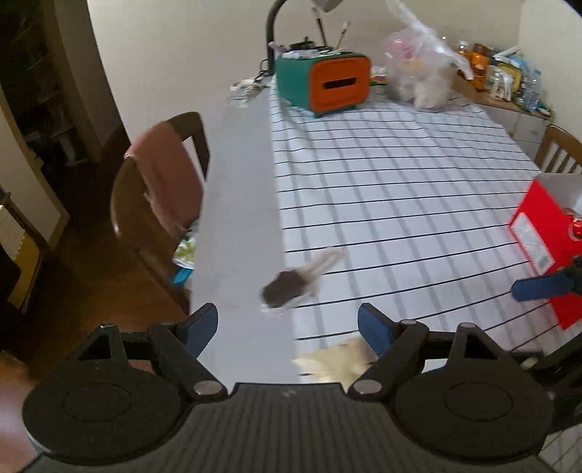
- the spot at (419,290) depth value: 0.300 metres.
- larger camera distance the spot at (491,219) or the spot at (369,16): The spot at (369,16).
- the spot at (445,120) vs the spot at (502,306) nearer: The spot at (502,306).
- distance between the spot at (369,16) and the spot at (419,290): 0.989 metres.
